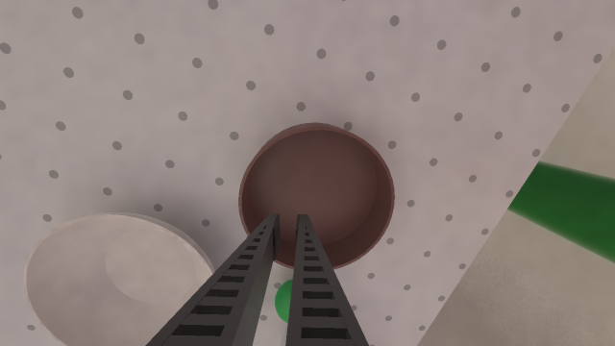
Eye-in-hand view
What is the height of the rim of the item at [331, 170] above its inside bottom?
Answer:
1.4 inches.
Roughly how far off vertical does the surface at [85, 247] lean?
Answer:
49°.
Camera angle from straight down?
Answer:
16°.
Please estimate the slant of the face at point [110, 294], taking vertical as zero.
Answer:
54°.
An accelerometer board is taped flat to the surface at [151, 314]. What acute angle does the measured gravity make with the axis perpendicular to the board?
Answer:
38°.
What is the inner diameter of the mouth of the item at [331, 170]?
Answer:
4.7 inches.
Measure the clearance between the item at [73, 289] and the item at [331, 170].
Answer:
1.6 inches.
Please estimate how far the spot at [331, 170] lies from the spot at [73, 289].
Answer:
10.2 inches.
